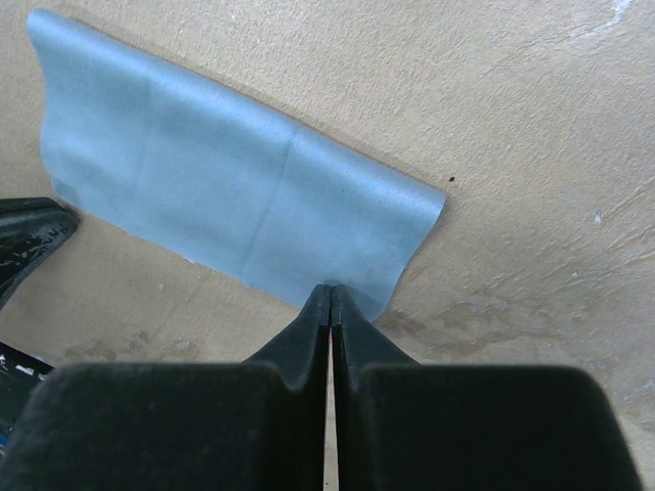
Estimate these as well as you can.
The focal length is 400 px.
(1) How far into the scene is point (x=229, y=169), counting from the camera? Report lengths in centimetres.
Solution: Roughly 13.9 cm.
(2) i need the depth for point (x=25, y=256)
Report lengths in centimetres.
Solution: Roughly 14.4 cm.
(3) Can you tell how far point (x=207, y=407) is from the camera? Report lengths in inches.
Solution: Roughly 1.3 in.
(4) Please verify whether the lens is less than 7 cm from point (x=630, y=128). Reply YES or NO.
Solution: NO.
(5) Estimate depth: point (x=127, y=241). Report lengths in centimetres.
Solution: Roughly 16.2 cm.
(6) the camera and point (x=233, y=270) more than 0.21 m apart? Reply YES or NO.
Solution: NO.
